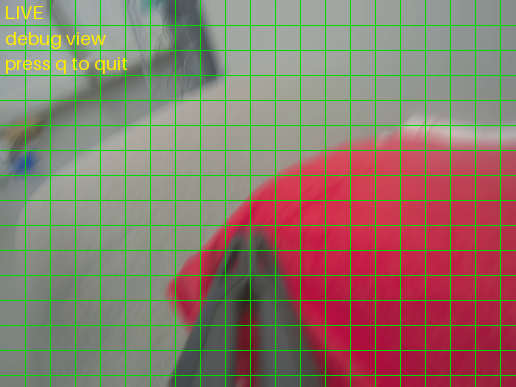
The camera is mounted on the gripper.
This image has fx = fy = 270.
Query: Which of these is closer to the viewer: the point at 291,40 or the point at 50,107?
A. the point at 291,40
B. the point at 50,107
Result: A
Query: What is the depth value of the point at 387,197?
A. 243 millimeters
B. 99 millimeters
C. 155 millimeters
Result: C
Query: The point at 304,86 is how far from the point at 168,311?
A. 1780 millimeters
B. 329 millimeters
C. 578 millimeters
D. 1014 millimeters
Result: B
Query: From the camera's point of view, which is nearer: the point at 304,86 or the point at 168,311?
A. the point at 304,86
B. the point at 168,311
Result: B
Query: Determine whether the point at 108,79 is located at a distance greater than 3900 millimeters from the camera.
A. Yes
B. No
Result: B
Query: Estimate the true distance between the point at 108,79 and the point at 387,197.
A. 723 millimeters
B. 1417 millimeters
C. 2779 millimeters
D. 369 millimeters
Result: C
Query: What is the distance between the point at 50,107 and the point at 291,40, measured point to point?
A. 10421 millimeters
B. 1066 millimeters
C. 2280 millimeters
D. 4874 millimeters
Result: C
